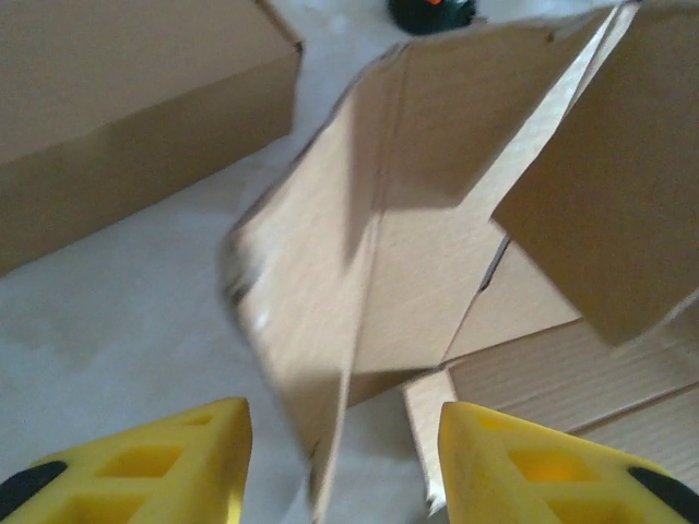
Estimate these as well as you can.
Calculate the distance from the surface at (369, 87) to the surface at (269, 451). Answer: 14.8 cm
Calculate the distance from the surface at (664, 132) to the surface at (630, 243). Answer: 2.0 cm
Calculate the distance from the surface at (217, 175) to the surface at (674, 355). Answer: 25.9 cm
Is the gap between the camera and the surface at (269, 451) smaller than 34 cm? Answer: yes
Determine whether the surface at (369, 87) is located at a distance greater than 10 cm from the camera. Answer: no
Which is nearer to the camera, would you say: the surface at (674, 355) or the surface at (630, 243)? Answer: The surface at (630, 243) is closest.
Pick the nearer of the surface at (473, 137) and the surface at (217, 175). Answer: The nearer one is the surface at (473, 137).
